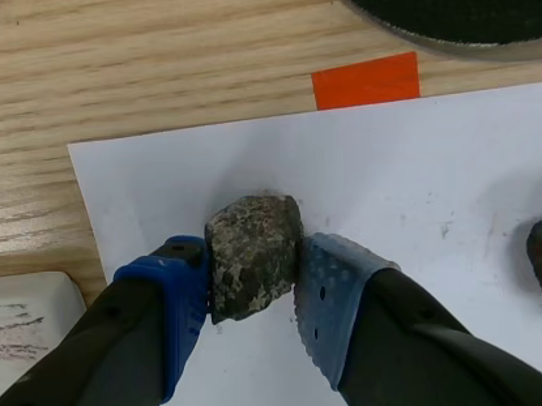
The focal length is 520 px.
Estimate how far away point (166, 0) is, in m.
0.10
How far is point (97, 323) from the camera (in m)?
0.10
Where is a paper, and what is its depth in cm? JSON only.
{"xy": [438, 184], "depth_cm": 11.0}
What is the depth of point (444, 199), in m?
0.11
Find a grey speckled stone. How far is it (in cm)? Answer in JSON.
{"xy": [252, 238], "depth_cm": 12.0}
